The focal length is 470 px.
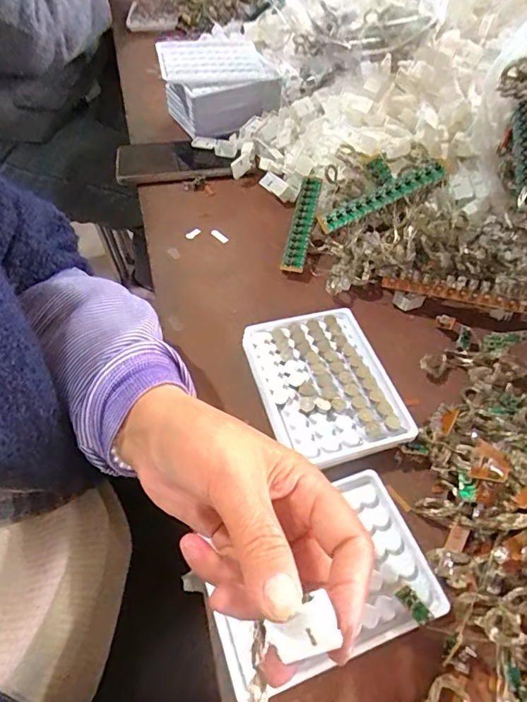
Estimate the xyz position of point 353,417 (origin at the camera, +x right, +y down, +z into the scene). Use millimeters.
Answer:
(66, 49, 340)

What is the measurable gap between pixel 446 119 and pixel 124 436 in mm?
479

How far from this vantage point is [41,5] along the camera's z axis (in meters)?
0.735

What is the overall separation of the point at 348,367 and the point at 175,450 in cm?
17.4

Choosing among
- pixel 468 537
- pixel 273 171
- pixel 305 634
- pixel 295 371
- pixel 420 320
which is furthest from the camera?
pixel 273 171

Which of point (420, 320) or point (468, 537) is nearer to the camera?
point (468, 537)

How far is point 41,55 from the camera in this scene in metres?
0.753

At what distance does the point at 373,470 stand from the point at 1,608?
0.238m

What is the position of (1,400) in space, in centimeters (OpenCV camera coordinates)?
(-13.8, 2.6, 24.4)

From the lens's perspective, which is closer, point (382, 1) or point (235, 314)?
point (235, 314)

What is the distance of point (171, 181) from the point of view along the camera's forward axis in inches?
22.45

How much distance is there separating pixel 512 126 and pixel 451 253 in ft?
0.426

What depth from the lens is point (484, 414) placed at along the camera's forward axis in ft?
1.135

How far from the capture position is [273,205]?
544 millimetres

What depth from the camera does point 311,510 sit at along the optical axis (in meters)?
0.229

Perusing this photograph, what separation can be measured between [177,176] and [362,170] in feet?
0.755

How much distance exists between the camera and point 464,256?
0.448 metres

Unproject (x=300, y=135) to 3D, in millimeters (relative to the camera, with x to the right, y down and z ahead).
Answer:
(47, -272, 589)

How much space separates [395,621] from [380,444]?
0.108 m

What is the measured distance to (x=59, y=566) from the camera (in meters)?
0.301

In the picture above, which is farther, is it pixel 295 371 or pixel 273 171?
pixel 273 171

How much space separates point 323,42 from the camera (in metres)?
0.579

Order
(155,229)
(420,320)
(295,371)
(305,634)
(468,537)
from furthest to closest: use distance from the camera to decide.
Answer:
1. (155,229)
2. (420,320)
3. (295,371)
4. (468,537)
5. (305,634)
